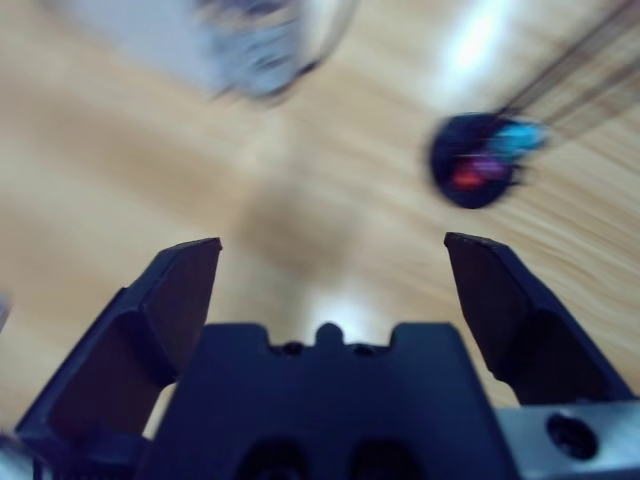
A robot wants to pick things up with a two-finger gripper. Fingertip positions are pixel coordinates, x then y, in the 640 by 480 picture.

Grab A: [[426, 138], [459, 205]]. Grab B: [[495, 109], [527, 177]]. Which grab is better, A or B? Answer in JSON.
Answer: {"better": "B", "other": "misses"}

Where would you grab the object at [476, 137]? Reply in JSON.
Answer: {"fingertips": [[493, 110], [524, 177]]}

